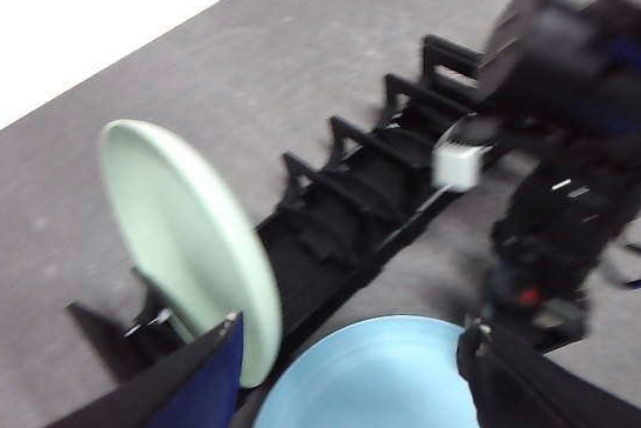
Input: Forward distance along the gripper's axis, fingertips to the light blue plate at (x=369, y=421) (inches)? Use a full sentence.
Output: Counting only the direction the gripper points, the light blue plate at (x=369, y=421) is ahead of the jaw tips by 7.8 inches.
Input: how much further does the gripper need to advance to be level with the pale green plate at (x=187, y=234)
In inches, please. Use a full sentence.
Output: Counting only the direction the gripper points, the pale green plate at (x=187, y=234) is ahead of the jaw tips by 10.3 inches.
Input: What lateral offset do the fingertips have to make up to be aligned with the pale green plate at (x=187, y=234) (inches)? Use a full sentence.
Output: Laterally, the pale green plate at (x=187, y=234) lies away from the gripper tips by 5.0 inches left.
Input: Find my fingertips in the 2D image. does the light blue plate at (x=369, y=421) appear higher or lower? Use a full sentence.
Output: In the 2D image, the light blue plate at (x=369, y=421) appears lower than the fingertips.
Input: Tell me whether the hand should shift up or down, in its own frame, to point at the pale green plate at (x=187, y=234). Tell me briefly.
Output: It's down.
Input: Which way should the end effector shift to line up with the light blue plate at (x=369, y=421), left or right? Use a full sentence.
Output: Compared with the jaws, the light blue plate at (x=369, y=421) is off to the right.
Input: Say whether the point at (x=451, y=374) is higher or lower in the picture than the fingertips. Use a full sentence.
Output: The point at (x=451, y=374) is lower in the picture.
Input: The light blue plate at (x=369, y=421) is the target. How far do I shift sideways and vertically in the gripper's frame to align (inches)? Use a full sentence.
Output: It's 0.4 inches right and 7.8 inches down in the gripper's frame.
